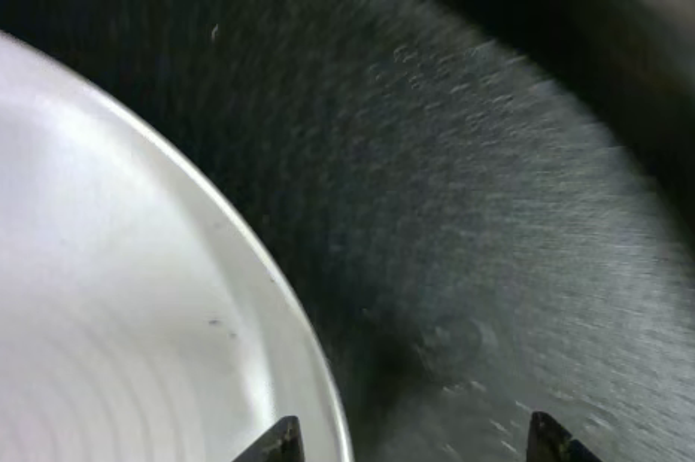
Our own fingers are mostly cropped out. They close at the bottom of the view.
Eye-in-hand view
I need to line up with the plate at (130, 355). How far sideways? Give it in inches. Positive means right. -2.5
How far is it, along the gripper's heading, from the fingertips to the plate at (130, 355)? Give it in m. 0.019
